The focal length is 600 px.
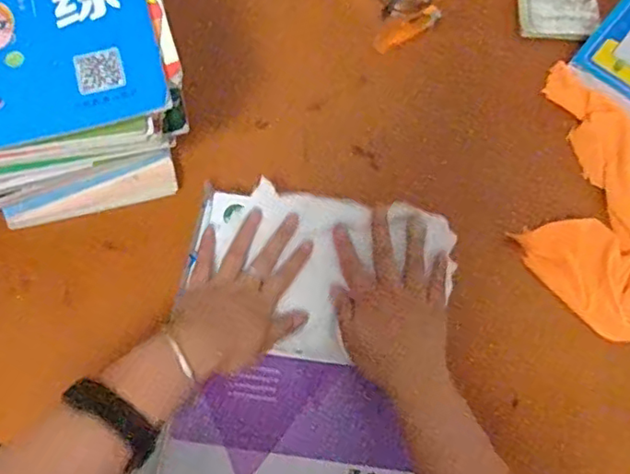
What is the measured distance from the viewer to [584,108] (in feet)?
2.131

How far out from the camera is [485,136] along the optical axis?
2.190 feet

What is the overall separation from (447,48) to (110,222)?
0.418 meters

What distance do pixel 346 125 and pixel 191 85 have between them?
172mm

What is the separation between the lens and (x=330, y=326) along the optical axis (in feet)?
1.762

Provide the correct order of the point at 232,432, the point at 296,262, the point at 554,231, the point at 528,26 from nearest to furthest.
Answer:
the point at 232,432 → the point at 296,262 → the point at 554,231 → the point at 528,26

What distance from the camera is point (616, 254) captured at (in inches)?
23.68

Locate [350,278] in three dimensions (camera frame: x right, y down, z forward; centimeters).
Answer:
(3.2, 3.8, 54.7)

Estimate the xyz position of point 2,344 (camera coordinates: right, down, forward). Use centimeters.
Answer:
(-30.4, 10.4, 56.0)

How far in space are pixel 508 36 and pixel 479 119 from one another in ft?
0.338

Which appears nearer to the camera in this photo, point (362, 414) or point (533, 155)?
point (362, 414)

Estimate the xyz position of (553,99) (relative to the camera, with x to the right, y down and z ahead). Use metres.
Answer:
(0.256, -0.148, 0.663)

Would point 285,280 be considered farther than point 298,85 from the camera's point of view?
No

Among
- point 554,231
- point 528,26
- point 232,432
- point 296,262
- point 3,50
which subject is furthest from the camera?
point 528,26

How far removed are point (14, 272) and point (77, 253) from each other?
0.209 ft

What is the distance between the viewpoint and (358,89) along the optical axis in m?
0.666

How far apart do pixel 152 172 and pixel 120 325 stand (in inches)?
6.06

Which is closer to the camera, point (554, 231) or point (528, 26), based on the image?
point (554, 231)

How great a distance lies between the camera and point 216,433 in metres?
0.498

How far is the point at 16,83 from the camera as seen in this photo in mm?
377

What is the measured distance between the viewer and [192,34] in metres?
0.641

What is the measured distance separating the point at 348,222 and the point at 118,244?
23.9 cm

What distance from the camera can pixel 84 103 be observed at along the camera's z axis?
378mm
